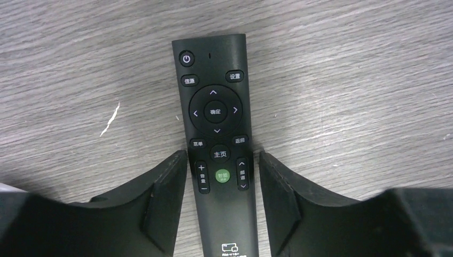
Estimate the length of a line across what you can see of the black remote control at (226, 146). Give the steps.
Actual size ≈ 3.7 cm
Edges: (188, 149), (251, 145)
Size in pixels = √((251 − 188)² + (149 − 145)²) = 63 px
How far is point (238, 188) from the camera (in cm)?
14.1
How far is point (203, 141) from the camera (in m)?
0.132
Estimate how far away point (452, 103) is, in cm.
14.2
